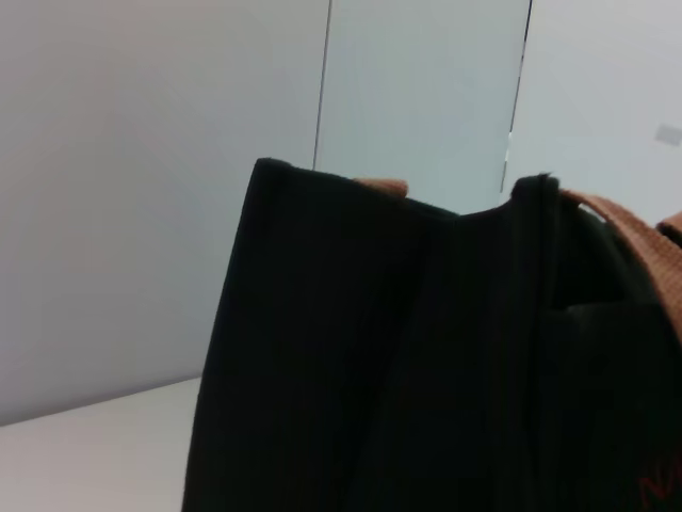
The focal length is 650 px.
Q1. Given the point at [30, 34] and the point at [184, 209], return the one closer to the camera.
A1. the point at [30, 34]

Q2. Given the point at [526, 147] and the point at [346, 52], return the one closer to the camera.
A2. the point at [346, 52]

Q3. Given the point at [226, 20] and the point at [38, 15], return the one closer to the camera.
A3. the point at [38, 15]

